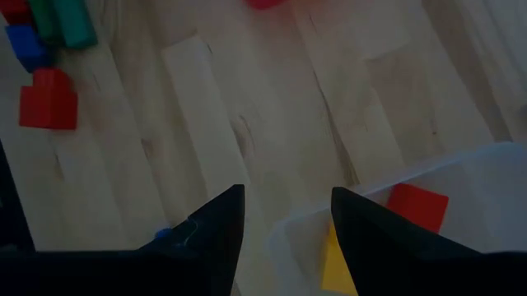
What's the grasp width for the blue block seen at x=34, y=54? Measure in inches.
0.9 inches wide.
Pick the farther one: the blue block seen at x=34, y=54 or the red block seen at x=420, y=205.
The blue block is further.
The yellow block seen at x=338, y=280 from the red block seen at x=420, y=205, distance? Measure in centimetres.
Approximately 8.9 centimetres.
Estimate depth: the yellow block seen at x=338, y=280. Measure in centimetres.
21.7 centimetres from the camera.
